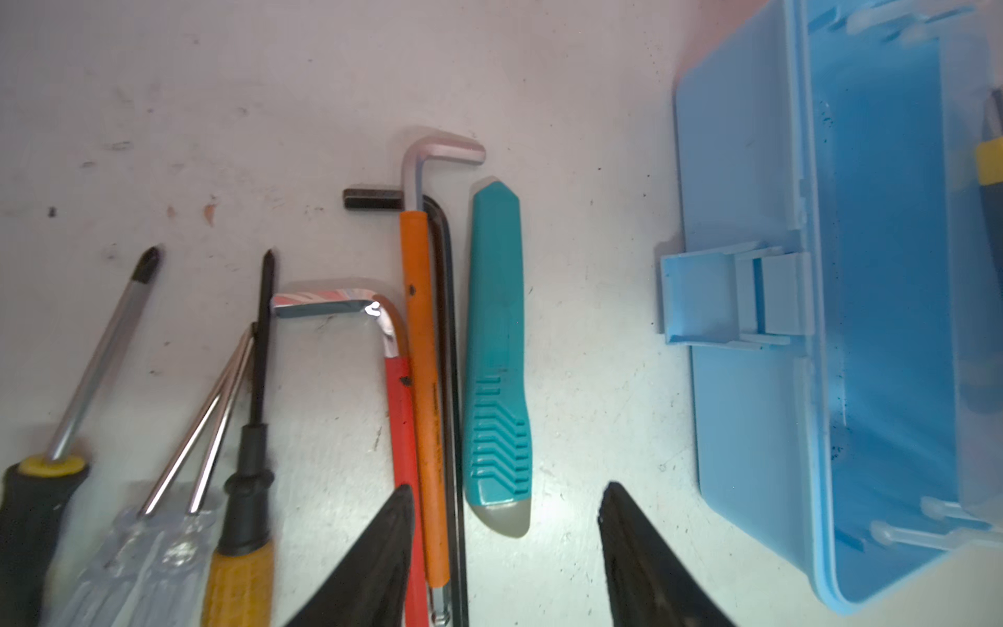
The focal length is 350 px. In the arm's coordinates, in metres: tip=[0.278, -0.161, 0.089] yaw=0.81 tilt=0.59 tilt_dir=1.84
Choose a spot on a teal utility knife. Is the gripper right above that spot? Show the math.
Teal utility knife: at (496, 416)
Going straight down, the gripper lands at: (450, 429)
Error right in the picture ≈ 0.021 m
Error up in the picture ≈ 0.006 m
Picture right, in the arm's axes = (cos(yaw), sin(yaw)) = (cos(0.81), sin(0.81)) = (0.689, 0.724)
Picture up, in the arm's axes = (-sin(yaw), cos(yaw)) = (-0.724, 0.689)
Move = error right × picture right + error up × picture up = 0.021 × (0.689, 0.724) + 0.006 × (-0.724, 0.689) = (0.010, 0.019) m
Goal = tip + move = (0.278, -0.161) + (0.010, 0.019) = (0.288, -0.142) m
Length of the move = √(0.010² + 0.019²) = 0.021 m
Lined up (within 0.02 m)? 0.021 ≥ 0.02, so no
